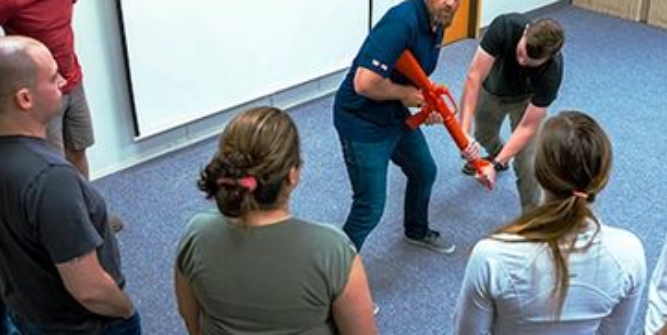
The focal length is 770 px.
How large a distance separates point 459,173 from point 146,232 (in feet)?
5.27

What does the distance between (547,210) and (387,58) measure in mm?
1268

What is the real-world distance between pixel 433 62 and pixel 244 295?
1602mm

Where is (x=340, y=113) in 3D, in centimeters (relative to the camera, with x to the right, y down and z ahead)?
(3, -19, 278)

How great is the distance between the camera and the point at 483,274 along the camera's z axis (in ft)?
4.74

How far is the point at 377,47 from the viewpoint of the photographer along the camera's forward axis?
2.58m

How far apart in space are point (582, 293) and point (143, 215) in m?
2.59

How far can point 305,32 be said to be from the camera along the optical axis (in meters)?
4.50

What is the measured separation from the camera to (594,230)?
1405 millimetres

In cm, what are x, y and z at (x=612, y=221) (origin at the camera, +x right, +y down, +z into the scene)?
(134, 26, 356)

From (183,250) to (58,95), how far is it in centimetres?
47

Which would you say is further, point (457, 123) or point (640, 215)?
point (640, 215)

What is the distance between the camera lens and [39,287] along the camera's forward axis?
5.60ft

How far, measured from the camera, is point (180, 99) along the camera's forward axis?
13.3 ft

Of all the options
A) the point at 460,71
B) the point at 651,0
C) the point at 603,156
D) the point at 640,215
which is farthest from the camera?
the point at 651,0

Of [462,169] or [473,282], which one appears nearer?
[473,282]

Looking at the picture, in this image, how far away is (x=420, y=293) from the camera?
310cm

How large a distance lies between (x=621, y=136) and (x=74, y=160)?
9.70 feet

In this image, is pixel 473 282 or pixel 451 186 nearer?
pixel 473 282

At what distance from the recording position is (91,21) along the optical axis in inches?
143

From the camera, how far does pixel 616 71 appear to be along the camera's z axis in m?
5.30

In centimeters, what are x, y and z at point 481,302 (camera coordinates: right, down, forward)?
(29, 27, 148)

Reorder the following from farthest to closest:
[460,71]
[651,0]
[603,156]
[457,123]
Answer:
[651,0] > [460,71] > [457,123] > [603,156]
